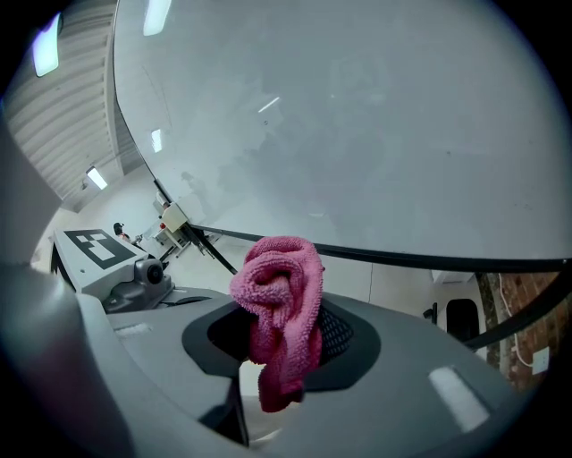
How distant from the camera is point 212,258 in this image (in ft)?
6.465

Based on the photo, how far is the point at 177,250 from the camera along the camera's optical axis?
3098mm

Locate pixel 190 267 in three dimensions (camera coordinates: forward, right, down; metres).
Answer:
(2.059, -1.616, 0.738)

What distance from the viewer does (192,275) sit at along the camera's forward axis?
1857 mm

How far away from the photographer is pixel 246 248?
176.8cm

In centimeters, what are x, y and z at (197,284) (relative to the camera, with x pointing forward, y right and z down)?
(165.2, -121.8, 82.4)

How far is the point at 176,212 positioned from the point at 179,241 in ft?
11.624

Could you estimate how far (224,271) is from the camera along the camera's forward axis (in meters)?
1.611

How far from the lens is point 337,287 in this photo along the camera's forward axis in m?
0.869

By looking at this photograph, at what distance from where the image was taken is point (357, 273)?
2.880ft

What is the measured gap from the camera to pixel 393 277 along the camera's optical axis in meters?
0.721
